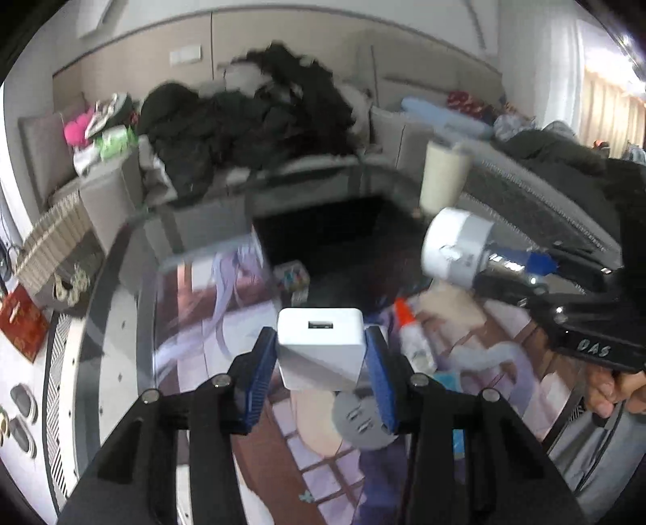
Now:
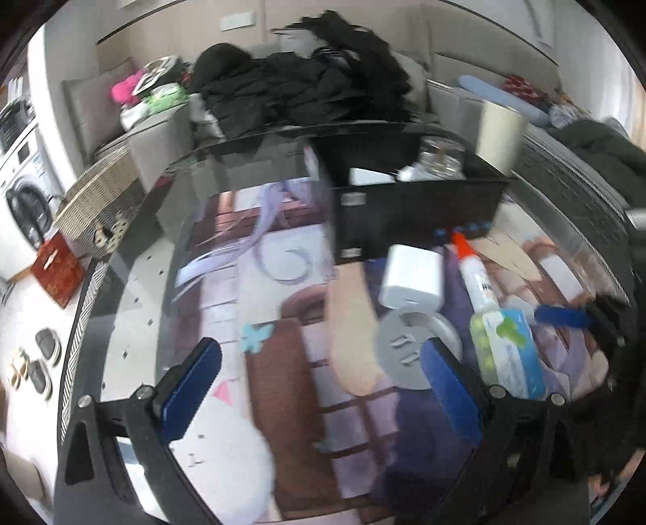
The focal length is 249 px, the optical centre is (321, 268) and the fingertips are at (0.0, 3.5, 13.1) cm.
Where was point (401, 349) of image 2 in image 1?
[356, 419]
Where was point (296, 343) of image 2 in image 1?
[268, 419]
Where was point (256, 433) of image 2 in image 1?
[252, 492]
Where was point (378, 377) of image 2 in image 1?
[340, 441]
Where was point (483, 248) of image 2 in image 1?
[426, 304]
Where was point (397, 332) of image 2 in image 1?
[351, 405]
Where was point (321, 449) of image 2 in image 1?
[307, 499]
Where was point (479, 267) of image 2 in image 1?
[417, 334]
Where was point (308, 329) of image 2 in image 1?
[276, 407]
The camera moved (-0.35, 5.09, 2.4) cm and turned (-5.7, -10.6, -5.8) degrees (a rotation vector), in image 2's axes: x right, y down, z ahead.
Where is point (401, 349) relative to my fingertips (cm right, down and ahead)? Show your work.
Same point in image 1: (356, 419)
Lens distortion: too large to triangulate
Depth ~ 13.8 cm
Right of the camera ~ 4.8 cm
Down from the camera ~ 4.9 cm
From the fingertips = (right, down, depth) - fingertips = (4.8, 4.9, 13.8) - (0.0, 3.5, 13.1) = (4.8, 1.4, 0.7) cm
Between the fingers? maybe
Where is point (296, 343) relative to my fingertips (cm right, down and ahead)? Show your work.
Same point in image 1: (268, 419)
Lens distortion: too large to triangulate
Depth ~ 16.4 cm
Right of the camera ~ -1.7 cm
Down from the camera ~ 5.1 cm
From the fingertips = (right, down, depth) - fingertips = (-1.7, 5.1, 16.4) - (0.0, 3.5, 13.1) = (-1.7, 1.6, 3.3) cm
Between the fingers? no
